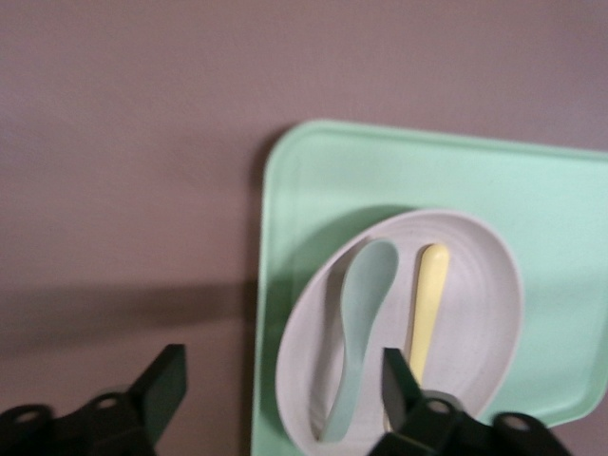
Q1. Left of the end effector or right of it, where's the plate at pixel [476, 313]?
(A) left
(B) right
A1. B

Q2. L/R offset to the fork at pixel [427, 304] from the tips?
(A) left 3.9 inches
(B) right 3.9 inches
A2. B

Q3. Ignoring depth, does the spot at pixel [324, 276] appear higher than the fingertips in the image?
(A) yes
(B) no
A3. A

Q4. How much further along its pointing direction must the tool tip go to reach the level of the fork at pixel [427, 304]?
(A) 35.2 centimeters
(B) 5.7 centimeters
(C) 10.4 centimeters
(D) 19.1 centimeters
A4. C

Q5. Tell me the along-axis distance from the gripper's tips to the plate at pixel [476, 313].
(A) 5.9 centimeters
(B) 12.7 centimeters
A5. B

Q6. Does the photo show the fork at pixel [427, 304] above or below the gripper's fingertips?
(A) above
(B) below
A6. A

